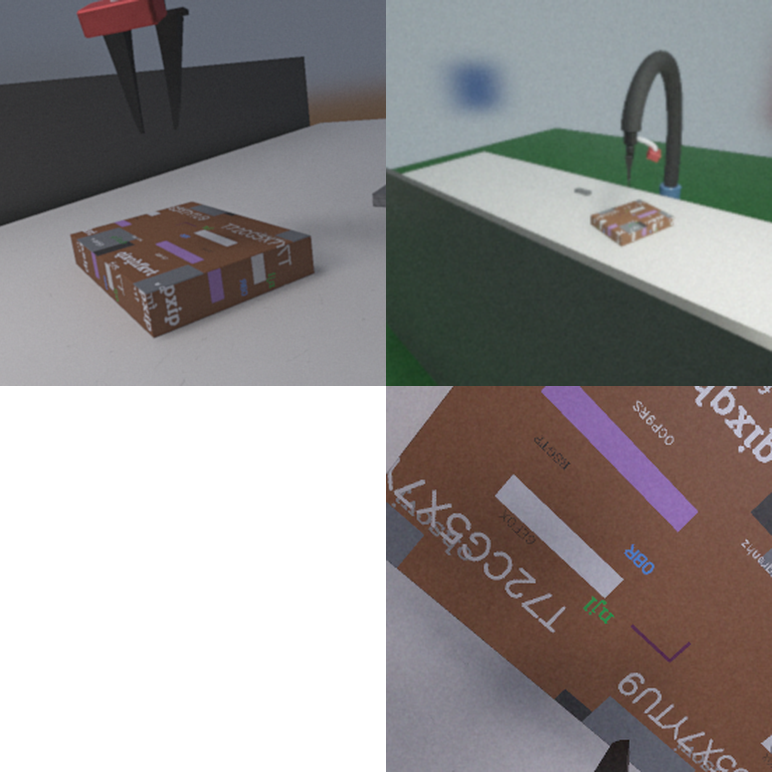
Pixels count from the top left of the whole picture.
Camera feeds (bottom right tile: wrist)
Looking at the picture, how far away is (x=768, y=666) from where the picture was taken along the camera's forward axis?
213mm

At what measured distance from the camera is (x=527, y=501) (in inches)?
8.37

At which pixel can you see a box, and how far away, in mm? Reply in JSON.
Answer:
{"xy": [656, 537], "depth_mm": 207}

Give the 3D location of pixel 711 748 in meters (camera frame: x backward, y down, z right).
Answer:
(-0.229, 0.088, 0.068)

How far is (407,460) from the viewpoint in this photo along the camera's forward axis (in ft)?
0.712

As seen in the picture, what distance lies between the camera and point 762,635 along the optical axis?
0.688 ft

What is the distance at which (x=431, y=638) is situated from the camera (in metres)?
0.282

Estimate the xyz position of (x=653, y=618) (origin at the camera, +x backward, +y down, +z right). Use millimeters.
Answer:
(-216, 19, 35)

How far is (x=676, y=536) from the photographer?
0.674 ft

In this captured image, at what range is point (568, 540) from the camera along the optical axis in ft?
0.702

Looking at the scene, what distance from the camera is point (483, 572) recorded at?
22.4cm
